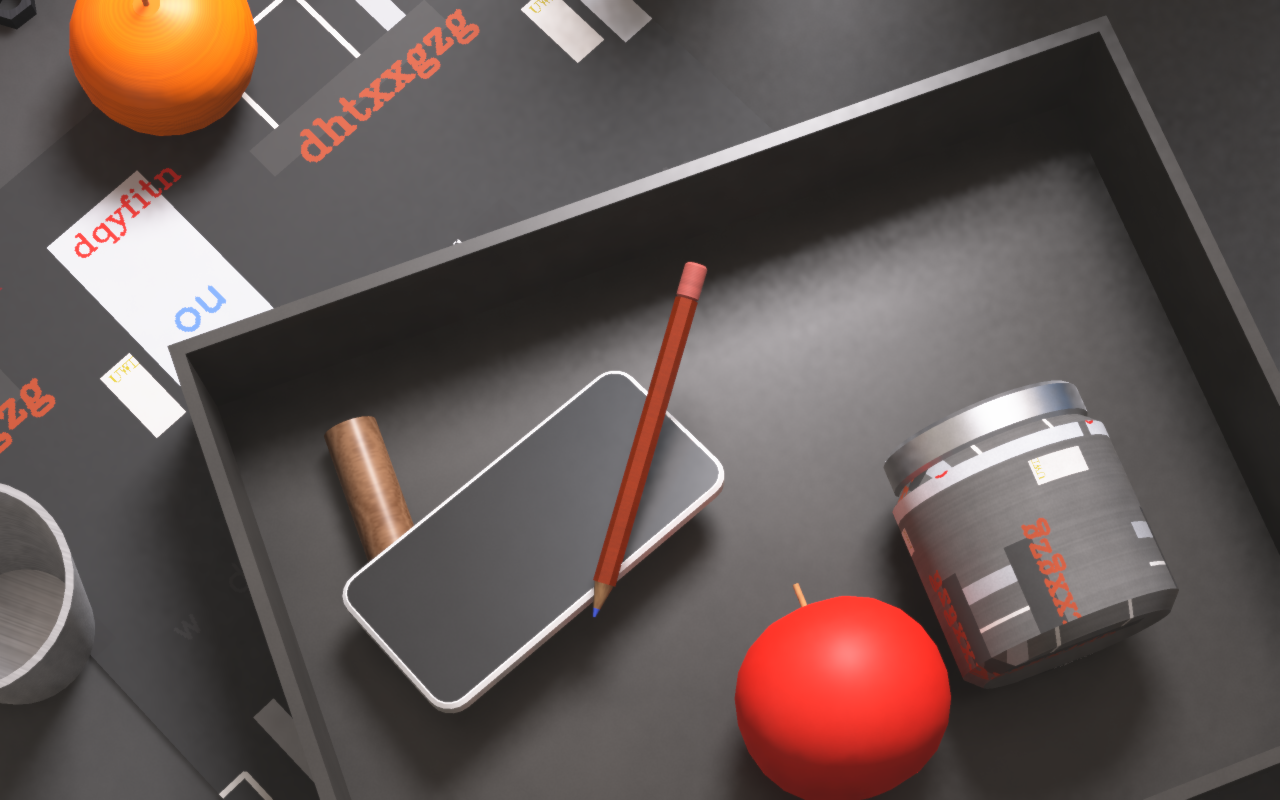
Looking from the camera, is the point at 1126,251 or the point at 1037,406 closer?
the point at 1037,406

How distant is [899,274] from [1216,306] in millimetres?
136

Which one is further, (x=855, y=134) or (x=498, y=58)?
(x=498, y=58)

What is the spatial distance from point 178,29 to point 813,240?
27.9 cm

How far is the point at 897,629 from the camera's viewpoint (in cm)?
85.5

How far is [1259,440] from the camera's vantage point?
2.996 feet

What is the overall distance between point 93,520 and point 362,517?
116 mm

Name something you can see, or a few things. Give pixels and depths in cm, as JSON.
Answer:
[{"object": "pencil", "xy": [648, 432], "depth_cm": 88.9}, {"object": "jar", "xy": [1027, 534], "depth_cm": 84.8}]

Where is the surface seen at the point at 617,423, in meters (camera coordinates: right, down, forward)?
(-0.009, 0.010, 0.925)

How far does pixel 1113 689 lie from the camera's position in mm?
920

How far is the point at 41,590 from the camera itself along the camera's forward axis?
92.9 centimetres

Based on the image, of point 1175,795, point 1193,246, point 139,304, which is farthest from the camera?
point 139,304

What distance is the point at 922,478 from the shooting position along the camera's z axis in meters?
0.874

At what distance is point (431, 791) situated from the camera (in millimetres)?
907

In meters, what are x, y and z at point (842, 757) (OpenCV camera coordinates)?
(0.075, 0.132, 0.839)

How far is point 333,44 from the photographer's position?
100.5cm

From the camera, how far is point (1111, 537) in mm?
851

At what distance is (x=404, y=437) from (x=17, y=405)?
164 millimetres
